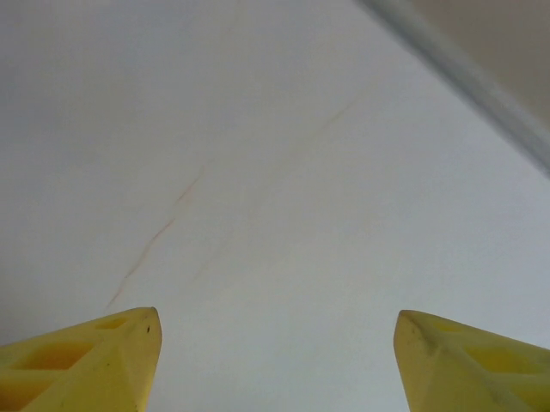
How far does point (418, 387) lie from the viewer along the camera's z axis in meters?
0.081

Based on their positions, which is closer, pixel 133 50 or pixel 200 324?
pixel 200 324

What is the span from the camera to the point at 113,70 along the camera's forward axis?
0.264 meters

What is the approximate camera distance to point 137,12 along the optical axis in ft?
0.950

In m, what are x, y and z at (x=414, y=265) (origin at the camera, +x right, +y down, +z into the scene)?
(0.082, 0.035, 0.195)

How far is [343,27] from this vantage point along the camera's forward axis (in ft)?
0.895

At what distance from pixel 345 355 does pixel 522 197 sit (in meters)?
0.147

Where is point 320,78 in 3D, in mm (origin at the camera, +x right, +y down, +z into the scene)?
(36, -95, 252)

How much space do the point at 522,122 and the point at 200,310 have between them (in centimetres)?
25.4

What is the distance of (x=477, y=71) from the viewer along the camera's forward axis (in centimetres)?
26.3

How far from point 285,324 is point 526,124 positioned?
218mm

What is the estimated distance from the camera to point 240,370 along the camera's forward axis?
0.177 metres

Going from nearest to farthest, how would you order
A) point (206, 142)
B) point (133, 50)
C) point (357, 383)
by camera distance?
point (357, 383)
point (206, 142)
point (133, 50)

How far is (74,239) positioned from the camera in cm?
21.0

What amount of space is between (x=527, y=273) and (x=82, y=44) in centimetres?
36.0

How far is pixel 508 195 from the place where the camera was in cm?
20.9

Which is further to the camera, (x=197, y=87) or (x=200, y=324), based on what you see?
(x=197, y=87)

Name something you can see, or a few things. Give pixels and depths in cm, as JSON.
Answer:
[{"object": "aluminium rail", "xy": [464, 76], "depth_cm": 26.0}]
